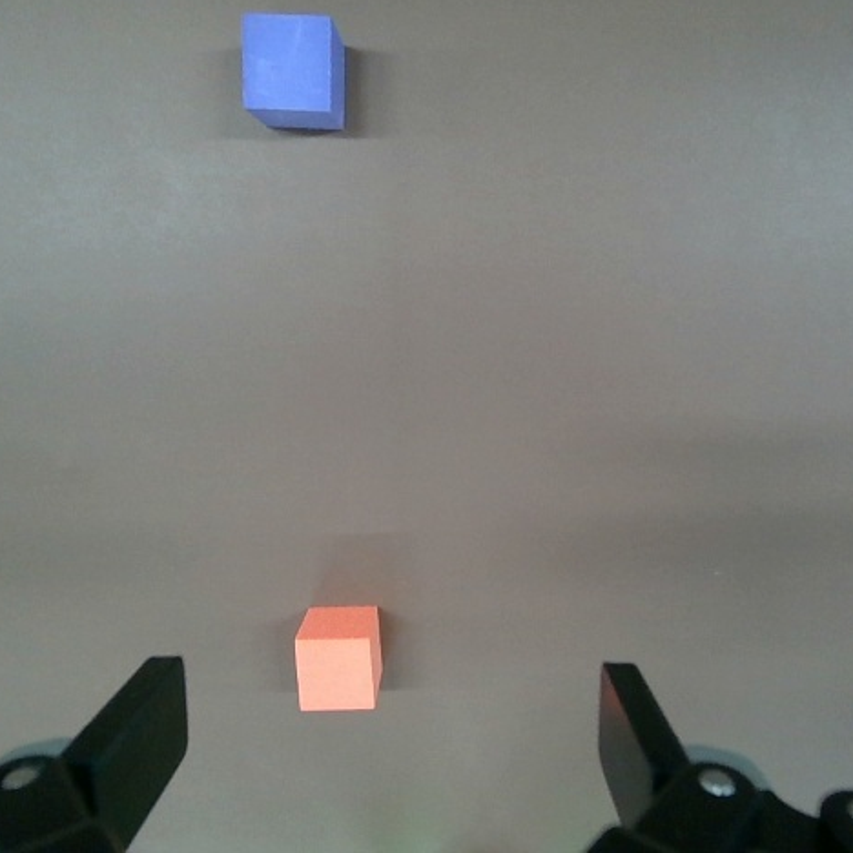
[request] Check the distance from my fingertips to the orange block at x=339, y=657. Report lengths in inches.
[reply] 16.8in
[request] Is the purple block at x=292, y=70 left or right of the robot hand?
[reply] Left
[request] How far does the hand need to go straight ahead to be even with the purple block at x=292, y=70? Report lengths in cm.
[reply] 34.0cm
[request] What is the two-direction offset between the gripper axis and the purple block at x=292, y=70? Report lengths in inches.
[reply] 3.5in left; 10.1in up
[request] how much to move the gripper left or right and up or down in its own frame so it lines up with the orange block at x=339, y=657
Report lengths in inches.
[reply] 2.8in left; 6.9in down
